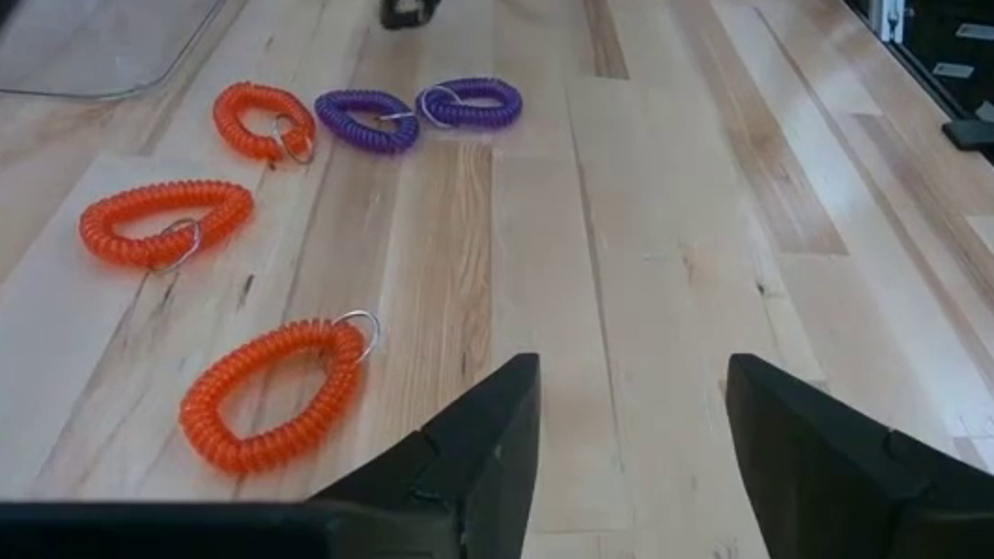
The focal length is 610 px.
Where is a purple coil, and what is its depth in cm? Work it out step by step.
Position in the image: (337, 103)
Endpoints: (316, 106), (417, 132)
Span in pixels = √((417 - 316)² + (132 - 106)²) = 104 px
Physical span ≈ 5.4 cm
Depth = focal length × physical span / span in pixels = 610 × 5.4 / 104 = 31.7 cm
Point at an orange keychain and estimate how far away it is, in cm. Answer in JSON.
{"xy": [253, 453], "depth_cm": 18.9}
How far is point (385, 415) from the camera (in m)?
0.212
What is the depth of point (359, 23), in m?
0.400
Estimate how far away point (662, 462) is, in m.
0.216
